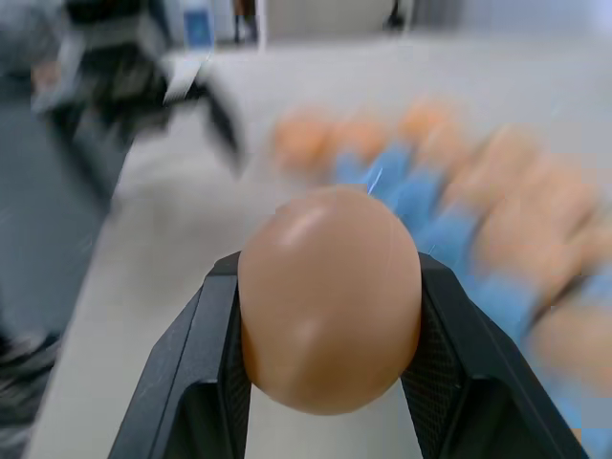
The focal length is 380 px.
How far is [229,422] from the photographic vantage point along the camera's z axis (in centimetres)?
6.1

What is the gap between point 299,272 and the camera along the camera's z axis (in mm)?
64

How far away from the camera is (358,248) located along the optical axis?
6.5 cm

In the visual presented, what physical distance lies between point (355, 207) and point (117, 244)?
194 millimetres

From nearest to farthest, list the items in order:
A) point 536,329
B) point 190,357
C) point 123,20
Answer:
point 190,357, point 536,329, point 123,20

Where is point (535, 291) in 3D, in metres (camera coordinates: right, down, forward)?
(0.096, 0.026, 0.154)

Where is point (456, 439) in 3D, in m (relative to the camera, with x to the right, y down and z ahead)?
(0.026, 0.035, 0.062)

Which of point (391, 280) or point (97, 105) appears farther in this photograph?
point (97, 105)

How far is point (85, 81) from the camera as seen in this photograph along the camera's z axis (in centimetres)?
20.8

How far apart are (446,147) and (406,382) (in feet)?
0.649

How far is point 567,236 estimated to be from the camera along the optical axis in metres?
0.172

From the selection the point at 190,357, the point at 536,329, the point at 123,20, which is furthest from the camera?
the point at 123,20

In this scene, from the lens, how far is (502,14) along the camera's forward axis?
0.891m

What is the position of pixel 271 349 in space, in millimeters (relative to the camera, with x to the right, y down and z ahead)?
(-5, 21, 65)

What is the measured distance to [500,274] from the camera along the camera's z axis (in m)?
0.162

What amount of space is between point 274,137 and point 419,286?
0.262 meters

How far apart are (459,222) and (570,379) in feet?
0.277

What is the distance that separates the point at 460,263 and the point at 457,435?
125 mm

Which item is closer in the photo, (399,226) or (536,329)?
(399,226)

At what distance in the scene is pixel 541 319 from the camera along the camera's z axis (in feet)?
0.475

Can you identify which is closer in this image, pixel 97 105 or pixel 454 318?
pixel 454 318

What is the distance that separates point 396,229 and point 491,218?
13.6cm

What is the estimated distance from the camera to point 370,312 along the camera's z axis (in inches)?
2.47
